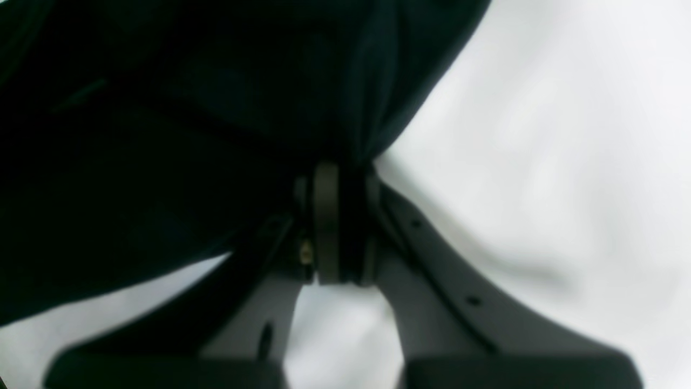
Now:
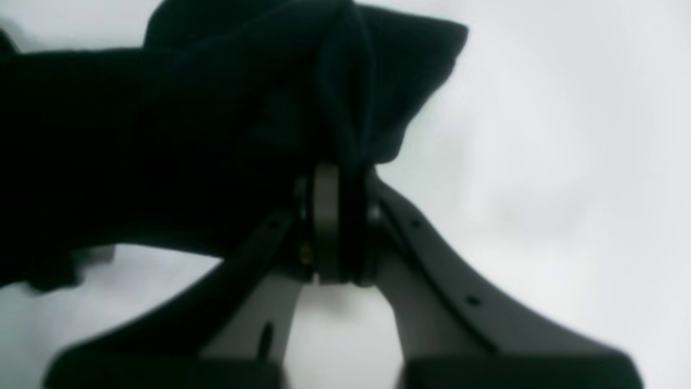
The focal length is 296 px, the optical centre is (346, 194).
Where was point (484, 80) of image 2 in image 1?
out of view
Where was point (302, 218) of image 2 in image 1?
on the gripper
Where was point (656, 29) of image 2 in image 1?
out of view
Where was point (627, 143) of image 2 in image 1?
out of view
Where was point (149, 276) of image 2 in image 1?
out of view
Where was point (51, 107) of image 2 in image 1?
hidden
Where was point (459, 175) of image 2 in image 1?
out of view
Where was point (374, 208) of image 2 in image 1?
on the gripper
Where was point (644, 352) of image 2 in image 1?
out of view
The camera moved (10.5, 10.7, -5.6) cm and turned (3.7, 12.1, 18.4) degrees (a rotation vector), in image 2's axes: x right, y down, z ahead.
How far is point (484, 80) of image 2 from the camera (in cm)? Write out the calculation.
Same point in image 1: out of view, so can't triangulate
Depth ≈ 17.6 cm
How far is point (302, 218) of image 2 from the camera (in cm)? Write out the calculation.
Same point in image 1: it moves with the camera, so can't triangulate
Depth ≈ 9.4 cm
